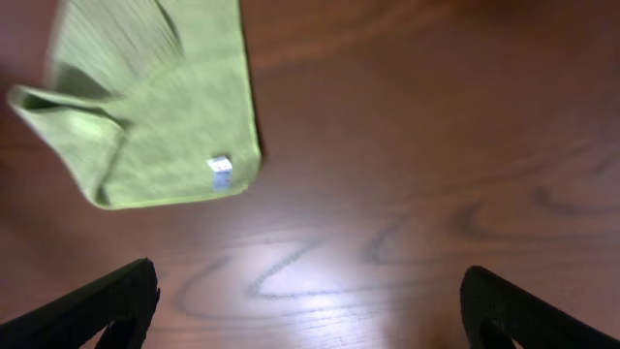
The distance separating the green cloth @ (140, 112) from the fingertips is 12.6 inches.
